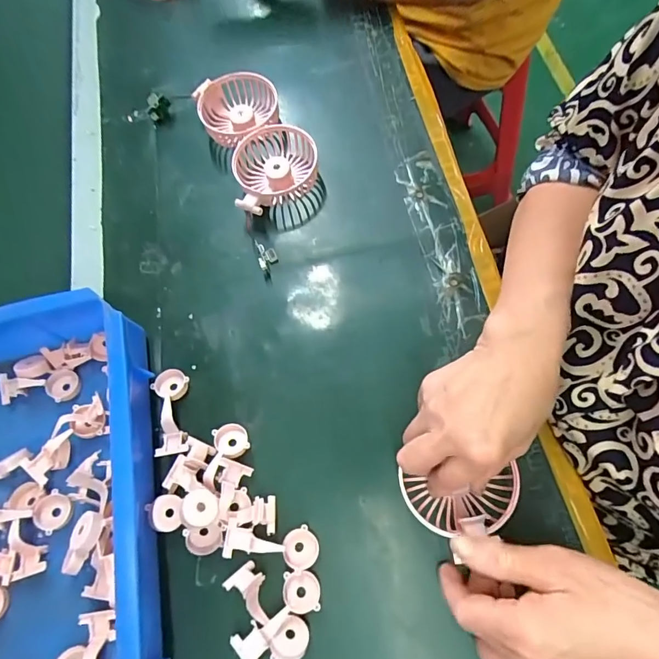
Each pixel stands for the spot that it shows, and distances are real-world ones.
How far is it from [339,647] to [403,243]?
356mm

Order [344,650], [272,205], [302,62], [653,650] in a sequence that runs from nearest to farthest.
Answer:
[653,650], [344,650], [272,205], [302,62]

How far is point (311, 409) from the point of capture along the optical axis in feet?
1.300

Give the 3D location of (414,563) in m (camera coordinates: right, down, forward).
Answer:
(0.068, 0.187, 0.348)

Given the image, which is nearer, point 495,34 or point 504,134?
point 495,34

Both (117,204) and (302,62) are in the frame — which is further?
(302,62)

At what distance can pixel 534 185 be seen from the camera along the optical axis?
14.30 inches

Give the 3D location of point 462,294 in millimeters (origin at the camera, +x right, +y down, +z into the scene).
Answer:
(128, -34, 420)

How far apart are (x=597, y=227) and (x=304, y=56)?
50.4 centimetres

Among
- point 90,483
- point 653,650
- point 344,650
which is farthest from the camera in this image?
point 90,483

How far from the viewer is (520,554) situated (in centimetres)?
28.2

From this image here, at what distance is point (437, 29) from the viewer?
65.0cm

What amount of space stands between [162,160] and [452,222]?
0.332 metres

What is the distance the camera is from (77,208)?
509 mm

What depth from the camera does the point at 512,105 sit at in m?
0.943

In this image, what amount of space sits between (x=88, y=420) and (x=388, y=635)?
0.304 meters

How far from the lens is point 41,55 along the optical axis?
0.773m

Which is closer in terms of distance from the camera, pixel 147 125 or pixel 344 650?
pixel 344 650

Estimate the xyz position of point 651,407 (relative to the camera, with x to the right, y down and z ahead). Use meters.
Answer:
(0.197, 0.048, 0.268)

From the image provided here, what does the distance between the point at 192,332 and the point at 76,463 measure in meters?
0.154

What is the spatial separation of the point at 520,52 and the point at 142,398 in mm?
774

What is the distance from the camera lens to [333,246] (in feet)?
1.474

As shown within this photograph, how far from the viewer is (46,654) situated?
34.9 centimetres
